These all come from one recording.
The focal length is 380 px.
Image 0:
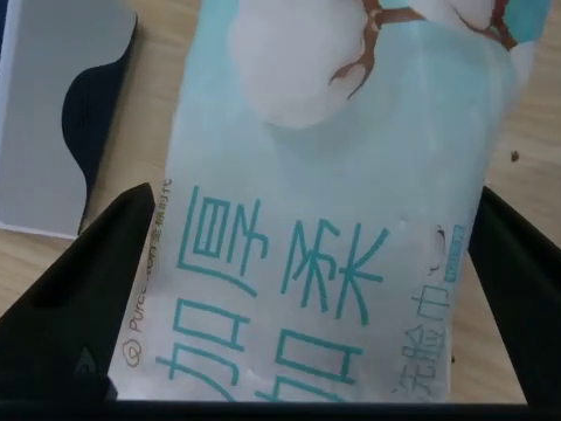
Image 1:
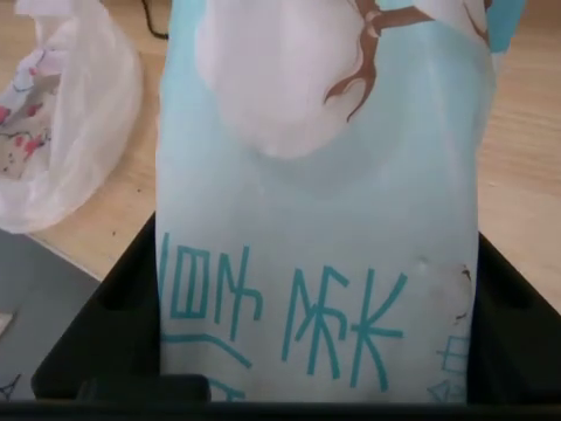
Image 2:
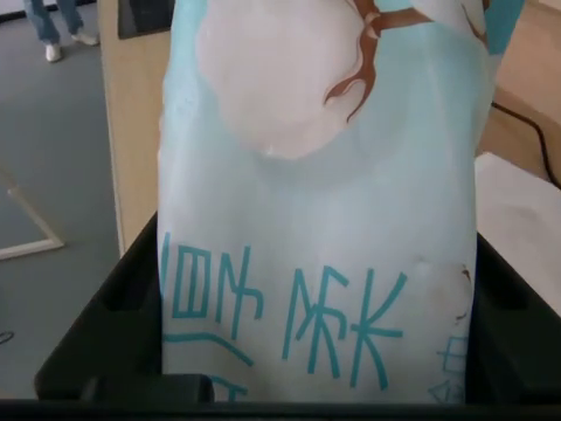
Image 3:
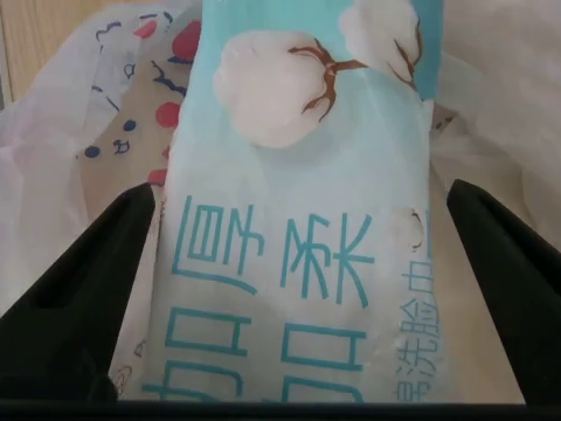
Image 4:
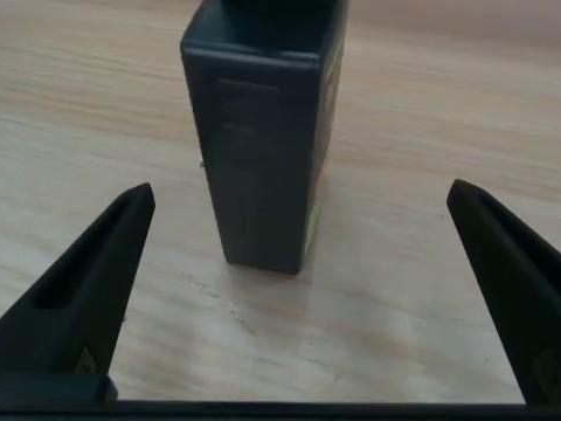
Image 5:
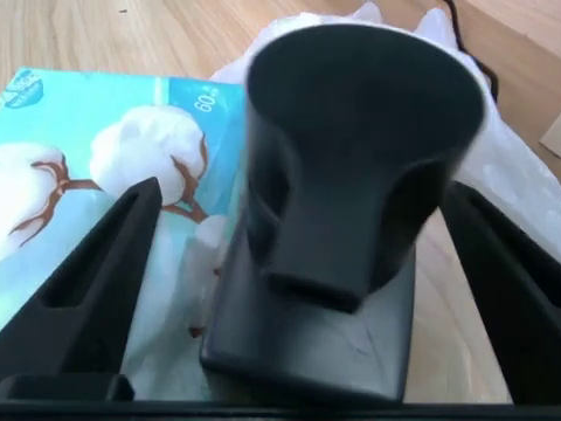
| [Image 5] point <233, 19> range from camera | 13.8 inches |
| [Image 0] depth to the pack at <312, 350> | 3.9 inches |
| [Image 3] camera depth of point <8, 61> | 8.8 inches |
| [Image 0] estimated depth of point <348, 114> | 4.0 inches |
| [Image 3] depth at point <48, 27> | 9.3 inches |
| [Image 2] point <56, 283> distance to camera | 51.1 inches |
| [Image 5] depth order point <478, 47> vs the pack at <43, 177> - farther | Point <478, 47> |
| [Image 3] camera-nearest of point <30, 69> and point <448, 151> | Point <448, 151> |
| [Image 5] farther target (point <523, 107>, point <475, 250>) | Point <523, 107> |
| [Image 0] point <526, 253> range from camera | 3.5 inches |
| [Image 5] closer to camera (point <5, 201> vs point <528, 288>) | Point <528, 288> |
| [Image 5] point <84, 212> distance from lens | 4.5 inches |
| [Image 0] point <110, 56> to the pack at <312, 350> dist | 6.2 inches |
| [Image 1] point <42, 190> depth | 15.5 inches |
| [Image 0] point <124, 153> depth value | 7.4 inches |
